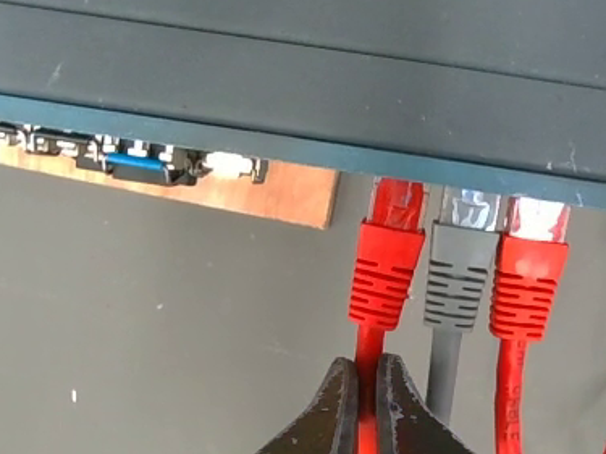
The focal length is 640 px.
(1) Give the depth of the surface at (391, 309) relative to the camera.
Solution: 134mm
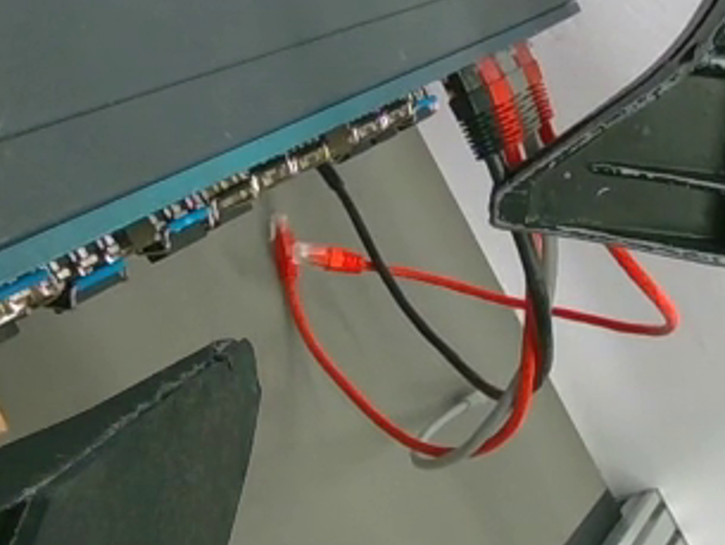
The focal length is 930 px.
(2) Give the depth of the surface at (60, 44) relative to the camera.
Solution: 171mm
